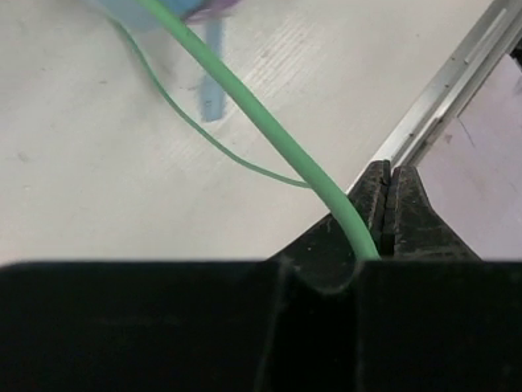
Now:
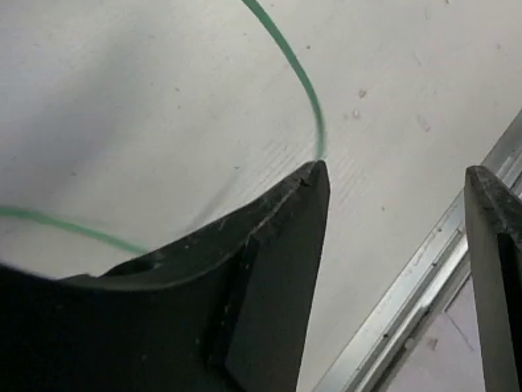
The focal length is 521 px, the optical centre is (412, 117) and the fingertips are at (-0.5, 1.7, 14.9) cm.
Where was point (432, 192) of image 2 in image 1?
[450, 26]
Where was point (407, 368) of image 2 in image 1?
[430, 154]
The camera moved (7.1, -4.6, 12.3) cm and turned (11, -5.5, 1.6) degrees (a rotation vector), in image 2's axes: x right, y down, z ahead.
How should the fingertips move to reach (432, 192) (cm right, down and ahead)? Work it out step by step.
In image 1: (450, 26)
Lens distortion: small
Corrected for the turn = (450, 26) rotated by (-11, 5.5, -1.6) degrees = (499, 125)
Parallax in x = 499 - 432 = 67 px
Pixels from centre = 499 - 412 = 87 px
Depth = (focal length * move right - pixels from centre * move ahead) / parallax = (521 * 7.1 - 87 * 12.3) / 67 = (3699.1 - 1070.1) / 67 = 2629 / 67 = 39.2 cm
Right of the camera = (x - centre x) * depth / focal length = (432 - 412) * 39.2 / 521 = 1.5 cm
Down from the camera = (y - centre y) * depth / focal length = (192 - 117) * 39.2 / 521 = 5.6 cm
Offset = (right, down, depth) - fingertips = (1.5, 5.6, 39.2) - (-0.5, 1.7, 14.9) = (2.0, 3.9, 24.3) cm
Between the fingers? no
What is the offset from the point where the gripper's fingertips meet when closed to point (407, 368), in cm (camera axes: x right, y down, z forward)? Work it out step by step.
In image 1: (430, 154)
Lens distortion: small
Corrected for the turn = (430, 154) rotated by (-11, 5.5, -1.6) degrees = (484, 257)
Parallax in y = 257 - 368 = -111 px
Pixels from centre = 257 - 117 = 140 px
Depth = (focal length * move down - pixels from centre * move ahead) / parallax = (521 * (-4.6) - 140 * 12.3) / (-111) = (-2396.6 - 1722) / (-111) = -4118.6 / (-111) = 37.1 cm
Right of the camera = (x - centre x) * depth / focal length = (407 - 412) * 37.1 / 521 = -0.4 cm
Down from the camera = (y - centre y) * depth / focal length = (368 - 117) * 37.1 / 521 = 17.9 cm
Offset = (right, down, depth) - fingertips = (-0.4, 17.9, 37.1) - (-0.5, 1.7, 14.9) = (0.1, 16.2, 22.2) cm
Between the fingers? no
